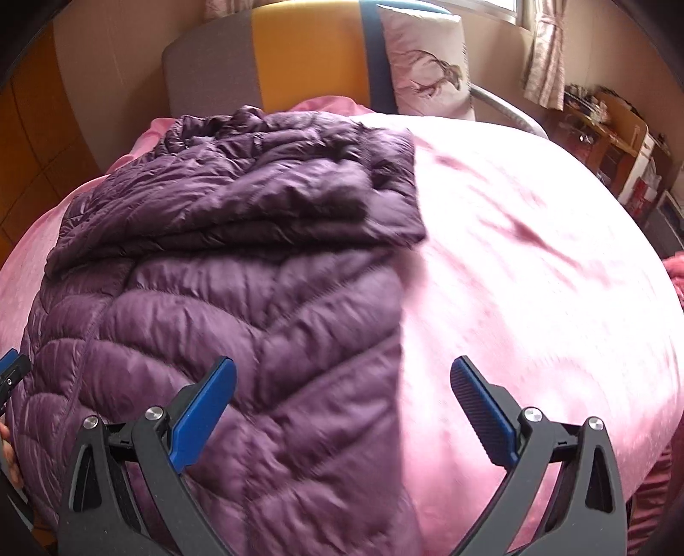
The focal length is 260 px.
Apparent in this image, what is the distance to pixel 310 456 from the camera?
91 millimetres

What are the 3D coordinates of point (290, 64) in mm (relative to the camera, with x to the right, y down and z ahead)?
(-178, -757, 651)

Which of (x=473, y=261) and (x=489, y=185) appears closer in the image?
(x=473, y=261)

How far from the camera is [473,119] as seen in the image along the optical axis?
2.413 feet

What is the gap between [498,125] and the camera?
35.0cm

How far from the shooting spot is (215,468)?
8.8 cm

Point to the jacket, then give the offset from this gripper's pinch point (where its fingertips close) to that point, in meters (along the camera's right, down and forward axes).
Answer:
(240,308), offset (-0.060, -0.024, 0.015)

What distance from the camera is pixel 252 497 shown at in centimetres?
8.1

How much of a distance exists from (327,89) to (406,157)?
783mm

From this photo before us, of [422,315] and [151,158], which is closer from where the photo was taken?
[422,315]

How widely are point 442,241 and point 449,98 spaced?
2.647 feet

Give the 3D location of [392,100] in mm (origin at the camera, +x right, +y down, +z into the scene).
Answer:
(175, -650, 743)

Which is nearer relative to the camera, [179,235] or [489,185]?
[179,235]

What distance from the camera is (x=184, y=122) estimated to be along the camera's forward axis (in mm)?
303

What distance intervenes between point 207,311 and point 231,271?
31 millimetres

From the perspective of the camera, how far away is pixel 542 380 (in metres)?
0.120

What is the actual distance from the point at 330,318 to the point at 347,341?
0.052 feet

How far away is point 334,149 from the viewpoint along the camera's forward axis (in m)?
0.201
